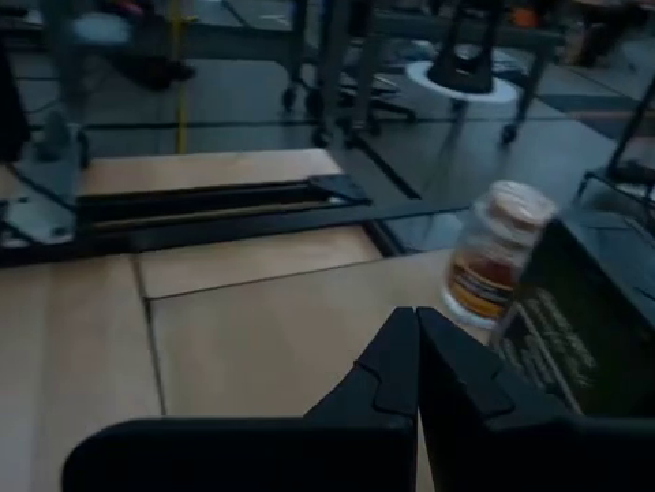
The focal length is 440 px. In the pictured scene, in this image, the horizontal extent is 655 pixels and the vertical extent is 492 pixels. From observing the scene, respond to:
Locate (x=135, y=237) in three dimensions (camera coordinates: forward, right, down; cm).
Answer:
(43.1, -17.6, -0.8)

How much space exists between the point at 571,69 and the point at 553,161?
2738 mm

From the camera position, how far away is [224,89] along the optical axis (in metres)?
2.867

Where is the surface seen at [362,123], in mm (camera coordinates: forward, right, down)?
(2520, 202, -692)

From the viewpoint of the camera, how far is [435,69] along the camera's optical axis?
4.877ft

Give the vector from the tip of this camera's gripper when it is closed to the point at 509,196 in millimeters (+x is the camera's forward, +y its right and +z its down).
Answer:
(77, 57, -41)

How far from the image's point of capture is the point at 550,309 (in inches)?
4.88

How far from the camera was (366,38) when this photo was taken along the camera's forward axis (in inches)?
84.00

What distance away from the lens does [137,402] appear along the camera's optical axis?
31.3 centimetres

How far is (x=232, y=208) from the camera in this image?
0.498m

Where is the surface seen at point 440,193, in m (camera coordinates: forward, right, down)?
(2.116, 0.548, -0.254)

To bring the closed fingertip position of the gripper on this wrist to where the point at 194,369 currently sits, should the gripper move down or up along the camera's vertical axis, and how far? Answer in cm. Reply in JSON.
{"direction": "down", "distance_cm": 7.3}

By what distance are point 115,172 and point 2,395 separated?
28.6 cm

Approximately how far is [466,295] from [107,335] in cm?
28.3

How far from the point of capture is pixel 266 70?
3.213m

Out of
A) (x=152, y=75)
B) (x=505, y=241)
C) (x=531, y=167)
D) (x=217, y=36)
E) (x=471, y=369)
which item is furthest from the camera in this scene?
(x=152, y=75)

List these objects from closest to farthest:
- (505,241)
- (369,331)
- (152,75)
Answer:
(505,241) → (369,331) → (152,75)

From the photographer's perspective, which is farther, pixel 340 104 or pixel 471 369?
pixel 340 104

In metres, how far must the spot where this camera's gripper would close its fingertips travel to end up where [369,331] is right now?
0.283

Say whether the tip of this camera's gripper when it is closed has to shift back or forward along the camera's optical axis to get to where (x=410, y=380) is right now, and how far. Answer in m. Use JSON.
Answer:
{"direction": "back", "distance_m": 0.041}

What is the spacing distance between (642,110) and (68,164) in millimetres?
2730

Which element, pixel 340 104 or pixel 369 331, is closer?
pixel 369 331

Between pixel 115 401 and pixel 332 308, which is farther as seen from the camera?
pixel 332 308

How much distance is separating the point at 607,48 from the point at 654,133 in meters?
2.028

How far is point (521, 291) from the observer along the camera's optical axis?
138 mm

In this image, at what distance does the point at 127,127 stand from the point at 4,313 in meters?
2.166

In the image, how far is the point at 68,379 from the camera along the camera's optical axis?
32.3 centimetres
